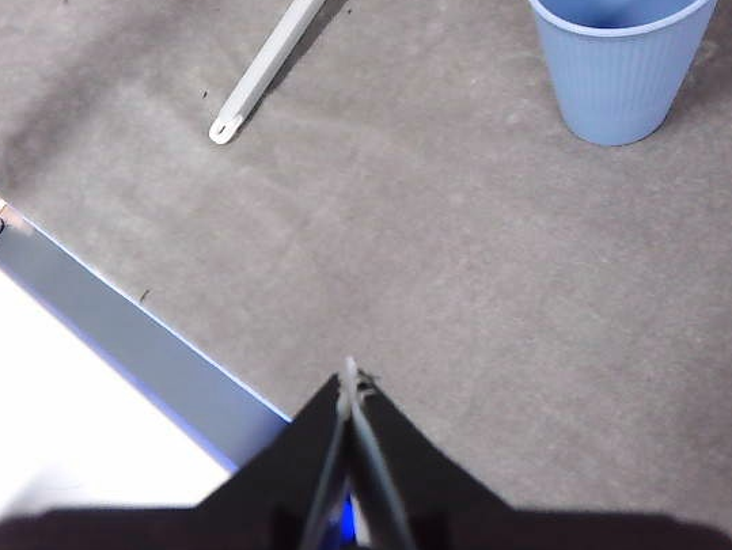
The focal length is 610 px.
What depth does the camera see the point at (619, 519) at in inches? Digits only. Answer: 2.3
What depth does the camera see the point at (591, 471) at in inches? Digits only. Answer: 11.6
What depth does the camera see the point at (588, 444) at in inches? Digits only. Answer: 11.7
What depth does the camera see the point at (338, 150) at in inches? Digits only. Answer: 15.7
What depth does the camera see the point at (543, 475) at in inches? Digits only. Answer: 11.8
